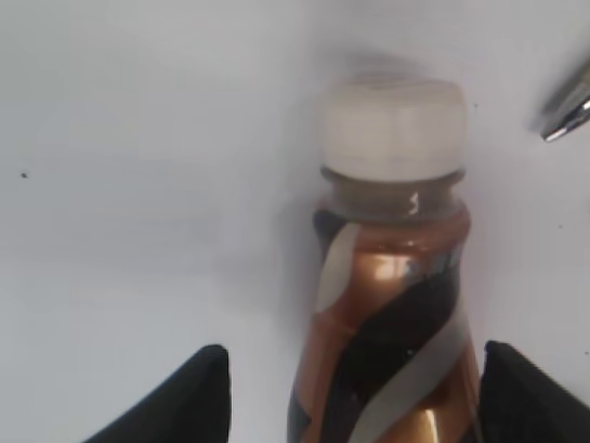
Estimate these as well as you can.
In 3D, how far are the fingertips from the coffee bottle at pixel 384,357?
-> 0.9 centimetres
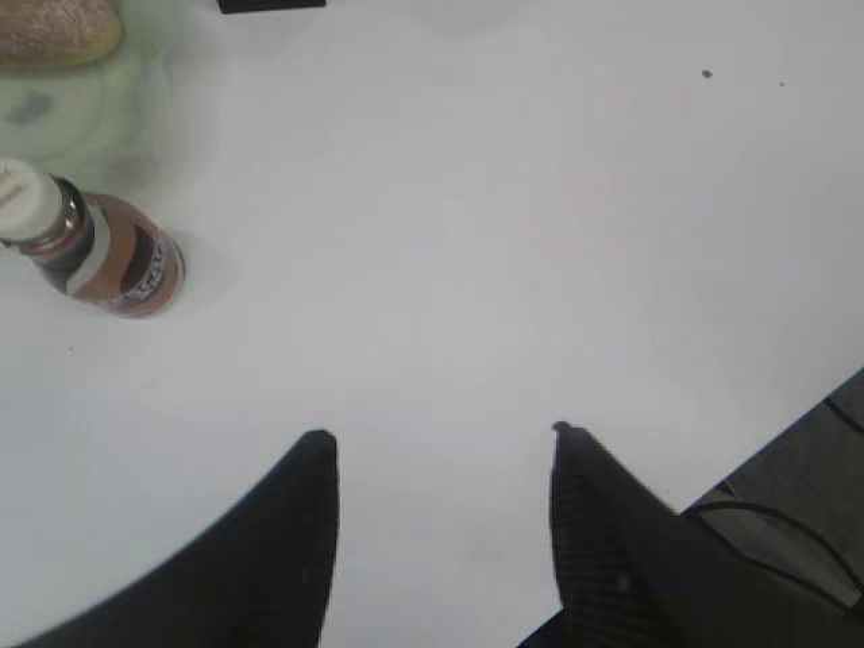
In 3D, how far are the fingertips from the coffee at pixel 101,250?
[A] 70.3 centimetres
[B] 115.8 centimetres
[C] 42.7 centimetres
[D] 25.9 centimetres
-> D
